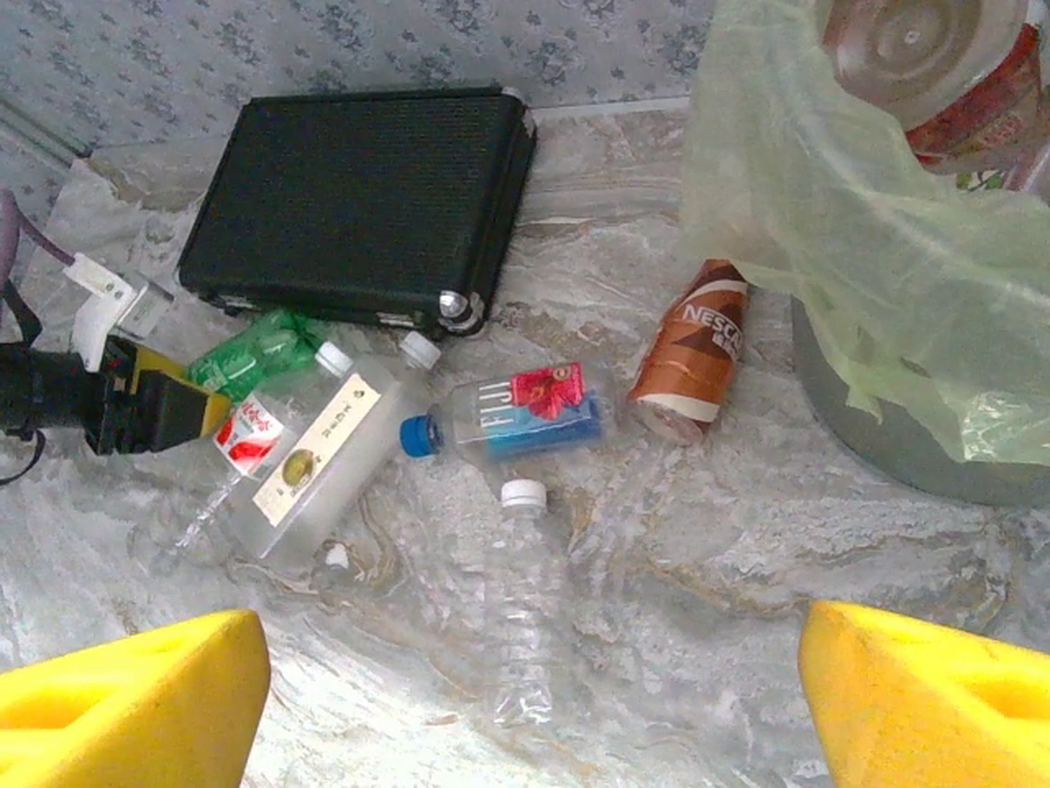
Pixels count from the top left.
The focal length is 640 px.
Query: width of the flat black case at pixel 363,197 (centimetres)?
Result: 21
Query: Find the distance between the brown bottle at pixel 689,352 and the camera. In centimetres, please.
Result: 41
